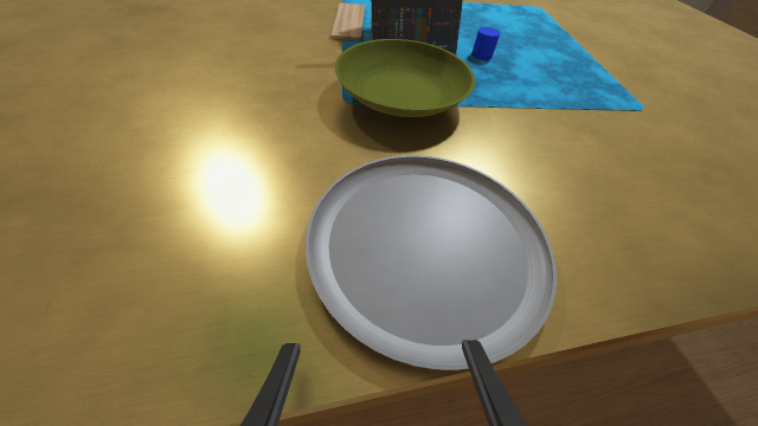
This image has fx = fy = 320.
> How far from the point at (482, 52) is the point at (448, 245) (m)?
About 0.27 metres.
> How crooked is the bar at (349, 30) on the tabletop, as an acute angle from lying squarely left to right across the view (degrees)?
About 89 degrees.
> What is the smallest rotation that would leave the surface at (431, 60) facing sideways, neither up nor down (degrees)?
About 44 degrees.
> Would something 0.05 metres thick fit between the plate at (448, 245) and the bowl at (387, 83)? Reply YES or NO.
NO.
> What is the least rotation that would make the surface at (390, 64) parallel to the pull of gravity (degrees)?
About 56 degrees.
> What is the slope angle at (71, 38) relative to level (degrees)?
About 0 degrees.
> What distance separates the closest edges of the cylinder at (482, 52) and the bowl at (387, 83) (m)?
About 0.07 metres.
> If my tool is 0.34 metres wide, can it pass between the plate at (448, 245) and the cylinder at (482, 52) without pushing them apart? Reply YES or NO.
NO.
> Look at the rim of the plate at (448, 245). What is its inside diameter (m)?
About 0.14 metres.
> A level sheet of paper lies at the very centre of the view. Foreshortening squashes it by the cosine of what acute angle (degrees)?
About 39 degrees.
